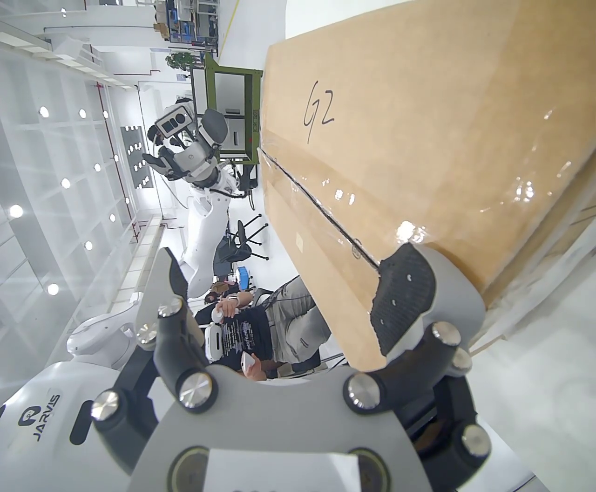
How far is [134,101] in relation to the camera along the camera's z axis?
5279 millimetres

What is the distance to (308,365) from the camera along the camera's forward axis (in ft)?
3.716

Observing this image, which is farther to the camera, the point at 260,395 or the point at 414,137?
the point at 414,137

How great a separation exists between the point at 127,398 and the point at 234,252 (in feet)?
10.839

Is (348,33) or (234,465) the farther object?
(348,33)

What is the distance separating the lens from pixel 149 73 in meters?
5.015

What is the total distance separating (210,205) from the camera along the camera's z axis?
51.7 centimetres

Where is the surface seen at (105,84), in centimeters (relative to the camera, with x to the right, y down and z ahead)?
(-480.2, -382.5, 517.7)

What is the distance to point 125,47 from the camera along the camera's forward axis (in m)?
4.137

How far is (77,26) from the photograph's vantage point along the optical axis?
12.154 ft

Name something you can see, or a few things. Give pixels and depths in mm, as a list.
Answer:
- box [419, 140]: 92 mm

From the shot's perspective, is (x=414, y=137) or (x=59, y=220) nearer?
(x=414, y=137)

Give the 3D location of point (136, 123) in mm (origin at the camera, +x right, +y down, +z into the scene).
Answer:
(-4077, -2893, 5472)

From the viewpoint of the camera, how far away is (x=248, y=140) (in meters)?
1.808

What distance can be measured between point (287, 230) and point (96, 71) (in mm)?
7125

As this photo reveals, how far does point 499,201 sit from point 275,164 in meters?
0.244

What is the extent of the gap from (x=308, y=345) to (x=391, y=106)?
1.050 meters

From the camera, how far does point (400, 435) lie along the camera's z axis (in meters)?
0.048
